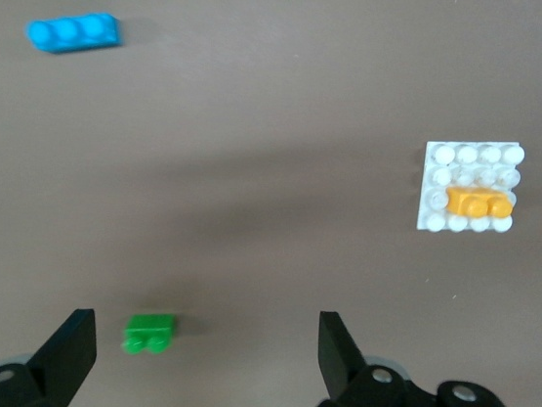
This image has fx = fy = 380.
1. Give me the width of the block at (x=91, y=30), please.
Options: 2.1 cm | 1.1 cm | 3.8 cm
3.8 cm
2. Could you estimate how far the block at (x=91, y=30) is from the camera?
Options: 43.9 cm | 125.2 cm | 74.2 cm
43.9 cm
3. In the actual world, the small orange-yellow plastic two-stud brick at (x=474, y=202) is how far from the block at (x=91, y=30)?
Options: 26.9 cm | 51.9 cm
51.9 cm
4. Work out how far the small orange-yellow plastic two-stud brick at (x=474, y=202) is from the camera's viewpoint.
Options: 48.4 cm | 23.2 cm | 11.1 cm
48.4 cm
